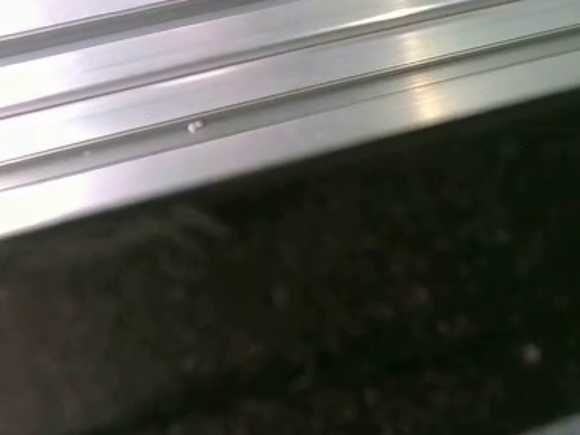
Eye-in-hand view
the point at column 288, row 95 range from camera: 21.0 cm
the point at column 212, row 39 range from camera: 21.0 cm
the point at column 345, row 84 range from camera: 21.0 cm
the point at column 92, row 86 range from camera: 20.6 cm
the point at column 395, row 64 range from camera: 21.2 cm
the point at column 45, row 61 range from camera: 20.5 cm
